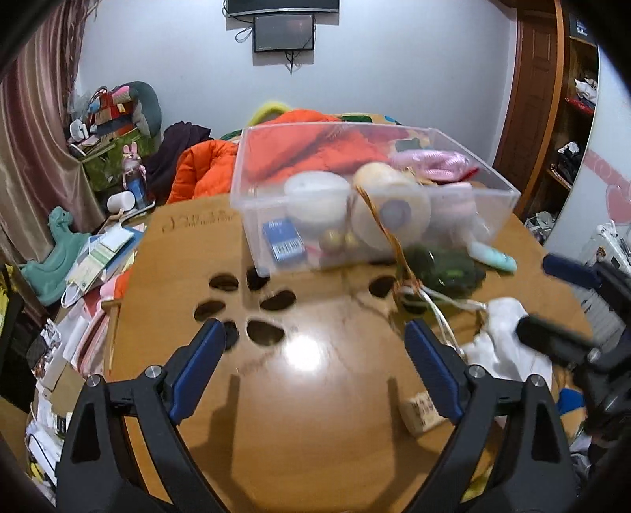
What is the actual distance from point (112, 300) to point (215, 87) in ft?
5.336

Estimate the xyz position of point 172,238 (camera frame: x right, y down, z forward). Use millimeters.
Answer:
(-147, -17, 217)

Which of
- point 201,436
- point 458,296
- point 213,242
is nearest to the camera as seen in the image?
point 201,436

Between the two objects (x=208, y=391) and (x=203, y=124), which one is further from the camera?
(x=203, y=124)

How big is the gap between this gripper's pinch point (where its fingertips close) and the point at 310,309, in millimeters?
42

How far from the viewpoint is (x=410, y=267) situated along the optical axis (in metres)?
0.169

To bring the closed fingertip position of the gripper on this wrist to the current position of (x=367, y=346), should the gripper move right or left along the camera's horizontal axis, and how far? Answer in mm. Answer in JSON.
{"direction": "right", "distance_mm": 35}

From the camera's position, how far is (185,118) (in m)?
1.376

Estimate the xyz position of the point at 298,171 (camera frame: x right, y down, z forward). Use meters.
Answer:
(-0.021, -0.101, 0.281)

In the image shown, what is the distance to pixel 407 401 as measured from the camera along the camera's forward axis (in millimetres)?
120

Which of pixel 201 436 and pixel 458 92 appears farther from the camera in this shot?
pixel 458 92

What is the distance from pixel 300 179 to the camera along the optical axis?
0.229 metres

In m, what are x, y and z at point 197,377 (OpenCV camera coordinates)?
(-0.045, 0.047, 0.075)

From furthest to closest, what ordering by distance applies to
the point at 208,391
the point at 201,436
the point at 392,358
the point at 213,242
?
the point at 213,242 > the point at 392,358 > the point at 208,391 > the point at 201,436

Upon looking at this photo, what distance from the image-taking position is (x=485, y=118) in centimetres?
162.2

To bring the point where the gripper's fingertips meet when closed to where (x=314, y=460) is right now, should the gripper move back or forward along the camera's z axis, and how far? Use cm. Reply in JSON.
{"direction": "back", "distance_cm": 3.1}

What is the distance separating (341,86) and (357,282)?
69.43 inches

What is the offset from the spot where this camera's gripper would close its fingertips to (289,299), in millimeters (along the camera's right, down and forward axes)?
(-19, -2, 46)

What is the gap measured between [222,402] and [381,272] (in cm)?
15.6

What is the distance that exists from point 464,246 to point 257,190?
0.785 feet

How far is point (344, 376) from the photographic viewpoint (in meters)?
0.138

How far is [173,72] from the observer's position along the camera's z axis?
1.109 meters

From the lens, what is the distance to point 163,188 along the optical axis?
2.584 feet

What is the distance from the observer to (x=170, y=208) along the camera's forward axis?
0.822 ft

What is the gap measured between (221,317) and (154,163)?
3.096 ft

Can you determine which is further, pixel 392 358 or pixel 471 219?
pixel 471 219

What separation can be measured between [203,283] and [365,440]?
0.165m
